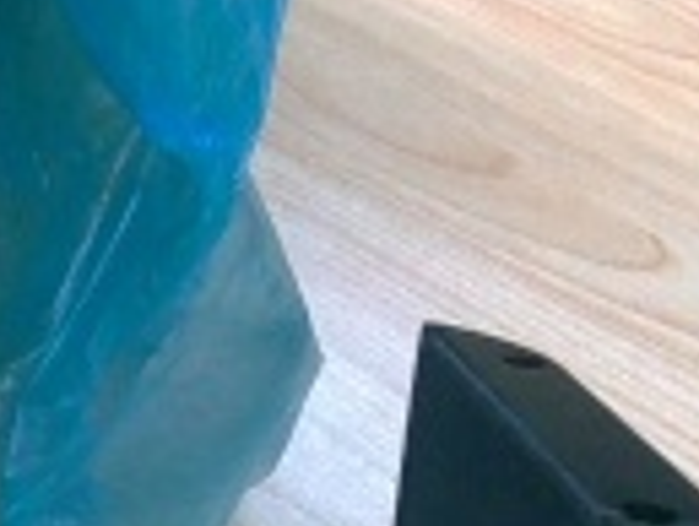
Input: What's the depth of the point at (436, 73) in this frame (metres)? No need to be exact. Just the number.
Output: 0.32
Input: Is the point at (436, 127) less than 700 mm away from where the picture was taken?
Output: yes
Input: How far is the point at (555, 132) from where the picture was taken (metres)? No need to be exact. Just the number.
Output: 0.31
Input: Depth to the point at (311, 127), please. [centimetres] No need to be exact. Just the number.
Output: 31
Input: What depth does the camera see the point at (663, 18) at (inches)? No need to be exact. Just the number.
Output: 13
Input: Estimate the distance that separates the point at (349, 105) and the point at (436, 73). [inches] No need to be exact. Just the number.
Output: 1
